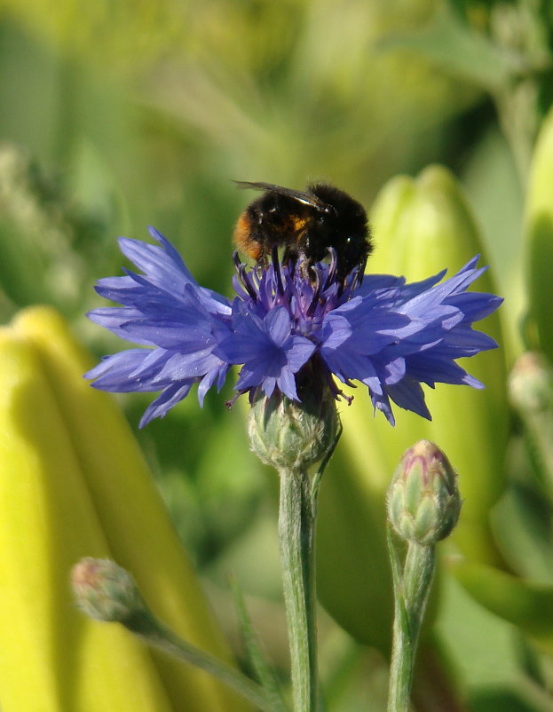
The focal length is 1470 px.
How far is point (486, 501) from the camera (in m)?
0.186
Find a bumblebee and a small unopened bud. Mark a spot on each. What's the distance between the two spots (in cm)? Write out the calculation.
Bumblebee: pixel (305, 225), depth ≈ 16.0 cm
Small unopened bud: pixel (423, 495), depth ≈ 14.4 cm
Difference in the image plane ≈ 3.0 cm
Depth difference = 16.0 - 14.4 = 1.6 cm
Straight-line distance = sqrt(difference in the image plane^2 + depth difference^2) = sqrt(3.0^2 + 1.6^2) = 3.4 cm
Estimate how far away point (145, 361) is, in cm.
14.7
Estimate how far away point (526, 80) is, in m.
0.210
